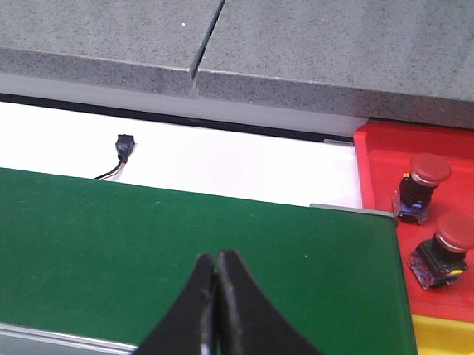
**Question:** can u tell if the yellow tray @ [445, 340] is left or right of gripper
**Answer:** right

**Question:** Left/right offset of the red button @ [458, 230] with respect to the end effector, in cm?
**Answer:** right 20.6 cm

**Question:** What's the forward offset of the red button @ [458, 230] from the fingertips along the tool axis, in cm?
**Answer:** 21.8 cm

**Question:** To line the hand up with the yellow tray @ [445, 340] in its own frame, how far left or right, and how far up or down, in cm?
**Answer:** right 19.4 cm, then down 18.6 cm

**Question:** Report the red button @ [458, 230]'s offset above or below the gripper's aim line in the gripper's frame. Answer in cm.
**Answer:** down 9.9 cm

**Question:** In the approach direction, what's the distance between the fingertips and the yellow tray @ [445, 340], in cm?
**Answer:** 18.3 cm

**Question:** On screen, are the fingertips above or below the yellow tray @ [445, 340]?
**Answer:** above

